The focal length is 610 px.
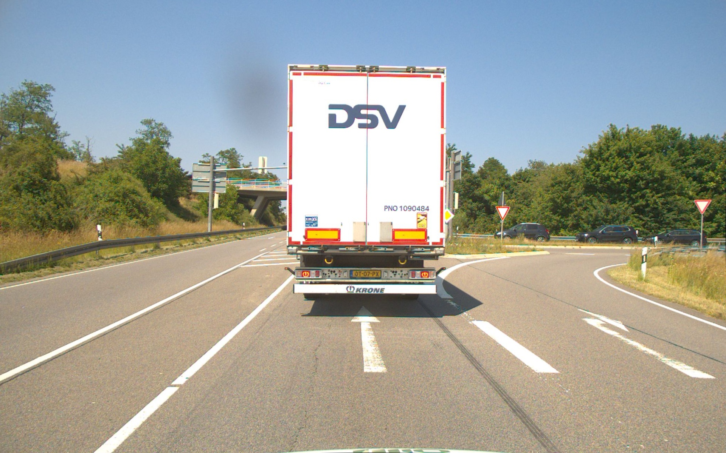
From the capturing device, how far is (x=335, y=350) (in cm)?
744

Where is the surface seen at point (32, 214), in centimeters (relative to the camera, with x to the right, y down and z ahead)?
(-1472, -33, 2669)

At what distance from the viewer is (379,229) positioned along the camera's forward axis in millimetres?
10183

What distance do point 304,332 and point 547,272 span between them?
13866 mm

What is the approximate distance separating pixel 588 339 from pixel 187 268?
14.7 m

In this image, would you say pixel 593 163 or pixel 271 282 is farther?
pixel 593 163

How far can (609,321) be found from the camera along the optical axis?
10.2 meters

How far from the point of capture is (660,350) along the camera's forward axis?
7.56 m

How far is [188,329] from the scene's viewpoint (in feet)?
28.6

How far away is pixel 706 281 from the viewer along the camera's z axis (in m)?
17.5

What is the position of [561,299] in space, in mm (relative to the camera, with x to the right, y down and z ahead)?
(4024, 1540, 12752)

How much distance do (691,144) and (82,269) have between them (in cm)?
5545

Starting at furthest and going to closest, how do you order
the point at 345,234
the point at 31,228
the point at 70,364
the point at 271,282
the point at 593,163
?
1. the point at 593,163
2. the point at 31,228
3. the point at 271,282
4. the point at 345,234
5. the point at 70,364

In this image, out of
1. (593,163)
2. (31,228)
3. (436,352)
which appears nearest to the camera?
(436,352)

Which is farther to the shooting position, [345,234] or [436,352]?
[345,234]

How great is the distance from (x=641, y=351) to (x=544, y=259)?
21.4 metres

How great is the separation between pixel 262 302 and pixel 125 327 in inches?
126

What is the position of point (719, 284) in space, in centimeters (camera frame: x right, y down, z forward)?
(1046, 177, 1819)

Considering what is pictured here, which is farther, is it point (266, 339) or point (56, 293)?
point (56, 293)

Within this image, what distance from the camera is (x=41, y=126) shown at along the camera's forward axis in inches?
3040

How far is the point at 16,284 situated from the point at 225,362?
10884 mm

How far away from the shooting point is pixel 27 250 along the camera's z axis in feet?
69.4

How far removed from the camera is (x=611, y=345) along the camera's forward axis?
7.82 metres
